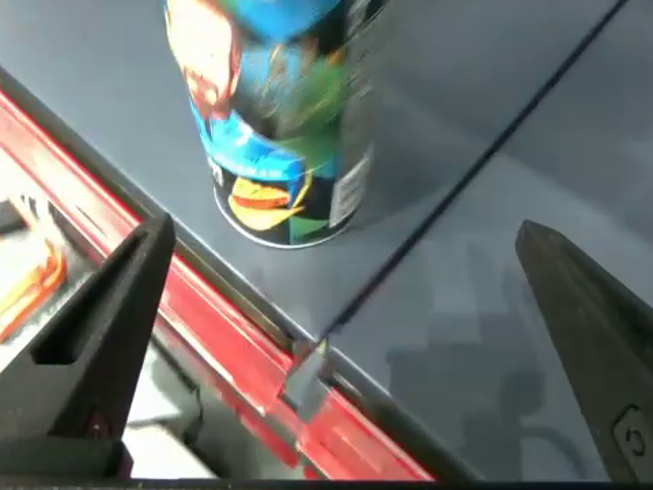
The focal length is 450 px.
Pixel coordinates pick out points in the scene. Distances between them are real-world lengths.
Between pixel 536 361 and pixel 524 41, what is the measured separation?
0.585 ft

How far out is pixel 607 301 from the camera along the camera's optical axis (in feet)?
0.29

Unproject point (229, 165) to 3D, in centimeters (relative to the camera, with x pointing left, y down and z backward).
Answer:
(3.4, -2.8, -15.4)

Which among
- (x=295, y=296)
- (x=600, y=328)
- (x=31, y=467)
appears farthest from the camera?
(x=295, y=296)

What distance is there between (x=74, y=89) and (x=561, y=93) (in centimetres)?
26.2

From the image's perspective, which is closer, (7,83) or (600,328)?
(600,328)

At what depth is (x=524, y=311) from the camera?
0.621 ft

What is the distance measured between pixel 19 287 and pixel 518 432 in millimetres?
1197

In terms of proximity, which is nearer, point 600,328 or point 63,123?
point 600,328

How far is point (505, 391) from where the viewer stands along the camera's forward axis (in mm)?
176

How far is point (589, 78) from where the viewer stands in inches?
9.82

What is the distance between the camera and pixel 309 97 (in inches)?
4.85

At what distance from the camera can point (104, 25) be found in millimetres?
252

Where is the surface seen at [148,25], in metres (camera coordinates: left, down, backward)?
(0.102, -0.126, -0.252)

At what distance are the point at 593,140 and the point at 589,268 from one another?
0.552 ft

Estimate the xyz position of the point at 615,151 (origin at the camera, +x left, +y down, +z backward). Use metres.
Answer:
(-0.148, -0.048, -0.230)

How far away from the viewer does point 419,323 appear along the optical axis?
0.19m

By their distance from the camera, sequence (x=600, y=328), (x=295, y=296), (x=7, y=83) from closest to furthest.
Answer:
(x=600, y=328), (x=295, y=296), (x=7, y=83)

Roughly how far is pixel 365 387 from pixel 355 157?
0.09m

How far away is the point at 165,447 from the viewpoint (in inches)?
33.61

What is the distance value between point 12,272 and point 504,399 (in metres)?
1.25

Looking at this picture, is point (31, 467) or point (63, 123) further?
point (63, 123)

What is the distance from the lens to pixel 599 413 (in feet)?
0.29
